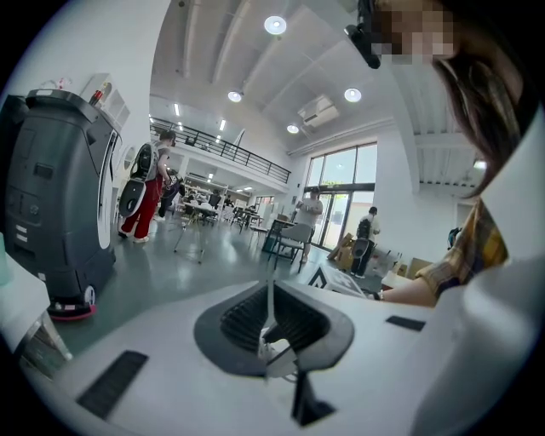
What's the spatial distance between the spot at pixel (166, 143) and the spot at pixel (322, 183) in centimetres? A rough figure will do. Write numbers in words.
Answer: Five hundred thirty-six centimetres
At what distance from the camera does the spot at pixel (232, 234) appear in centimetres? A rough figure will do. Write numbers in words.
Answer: Three hundred forty-three centimetres
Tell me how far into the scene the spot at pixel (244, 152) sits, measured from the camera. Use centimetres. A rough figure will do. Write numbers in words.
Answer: Five hundred eighty-seven centimetres
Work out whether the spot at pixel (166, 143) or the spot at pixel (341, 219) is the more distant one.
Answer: The spot at pixel (341, 219)
